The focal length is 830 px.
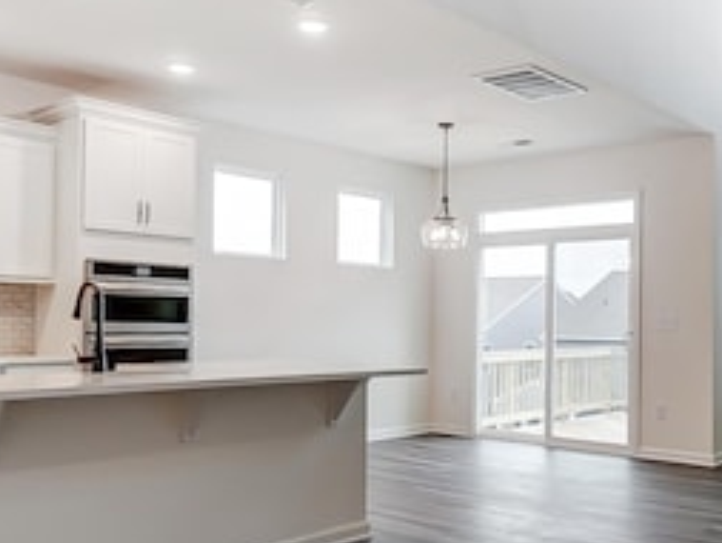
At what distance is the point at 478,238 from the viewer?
8.42 m

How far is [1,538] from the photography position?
3.29m

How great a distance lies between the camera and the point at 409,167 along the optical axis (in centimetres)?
867

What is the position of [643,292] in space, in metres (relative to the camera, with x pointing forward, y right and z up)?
(7.09, 2.51, -0.19)

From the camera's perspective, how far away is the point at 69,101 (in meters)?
5.80

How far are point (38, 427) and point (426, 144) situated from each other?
4928 millimetres

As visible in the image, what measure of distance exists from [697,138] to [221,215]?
4.03 m

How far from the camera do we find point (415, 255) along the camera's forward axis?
8695mm

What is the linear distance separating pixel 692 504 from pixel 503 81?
3036 mm

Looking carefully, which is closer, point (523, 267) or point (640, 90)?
point (640, 90)

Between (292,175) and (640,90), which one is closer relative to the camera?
(640,90)

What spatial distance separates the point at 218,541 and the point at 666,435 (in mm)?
4357

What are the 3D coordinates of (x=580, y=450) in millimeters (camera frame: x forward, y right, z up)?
(7350, 2039, -1645)

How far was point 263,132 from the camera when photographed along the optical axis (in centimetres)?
746

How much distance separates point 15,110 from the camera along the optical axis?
6161 mm

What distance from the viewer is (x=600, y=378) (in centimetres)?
810

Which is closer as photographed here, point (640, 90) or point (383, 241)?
point (640, 90)

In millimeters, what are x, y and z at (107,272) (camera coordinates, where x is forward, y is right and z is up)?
(5807, -1623, -36)

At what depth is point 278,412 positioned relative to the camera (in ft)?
13.8

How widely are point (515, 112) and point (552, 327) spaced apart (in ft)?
7.64

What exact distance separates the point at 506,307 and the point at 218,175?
3.06m
